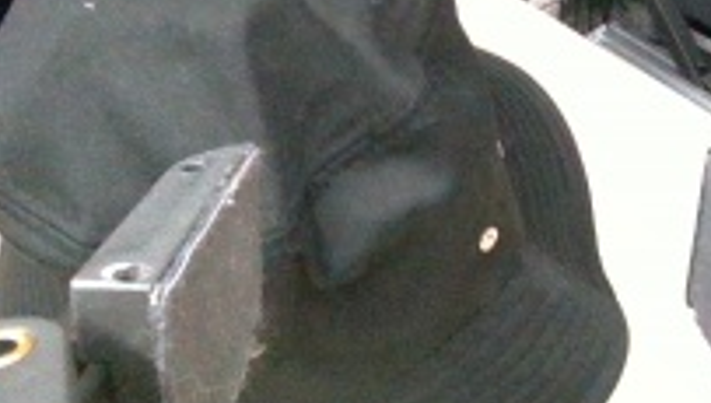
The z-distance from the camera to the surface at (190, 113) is 21 centimetres.
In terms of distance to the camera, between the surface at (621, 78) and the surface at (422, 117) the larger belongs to the surface at (621, 78).
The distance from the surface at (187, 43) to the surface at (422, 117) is 7 centimetres.
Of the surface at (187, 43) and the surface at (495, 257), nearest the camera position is the surface at (187, 43).
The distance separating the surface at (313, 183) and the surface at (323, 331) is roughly 5 centimetres.
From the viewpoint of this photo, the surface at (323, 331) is 24 centimetres away.
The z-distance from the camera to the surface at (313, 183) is 23 centimetres.
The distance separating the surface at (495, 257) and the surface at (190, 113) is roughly 12 centimetres.
